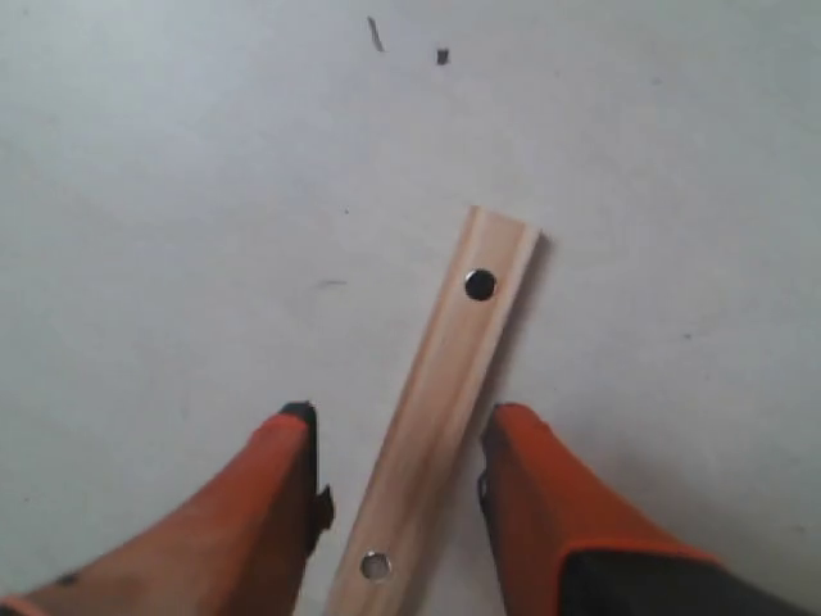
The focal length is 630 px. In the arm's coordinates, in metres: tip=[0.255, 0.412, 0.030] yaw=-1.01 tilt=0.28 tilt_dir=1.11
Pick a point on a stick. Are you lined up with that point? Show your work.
Stick: at (452, 372)
Spot straight below the gripper: (422, 403)
Offset right in the image ≈ 0.007 m
Offset up in the image ≈ 0.007 m
Image right, in the arm's axes = (cos(yaw), sin(yaw)) = (cos(-1.01), sin(-1.01)) = (0.532, -0.847)
Image up, in the arm's axes = (-sin(yaw), cos(yaw)) = (0.847, 0.532)
Move = offset right · image right + offset up · image up = 0.007 · (0.532, -0.847) + 0.007 · (0.847, 0.532) = (0.010, -0.002) m
New position = tip + move = (0.255, 0.412) + (0.010, -0.002) = (0.265, 0.410) m
Length of the move = √(0.010² + (-0.002)²) = 0.010 m
Lined up (within 0.02 m)? 0.010 < 0.02, so yes
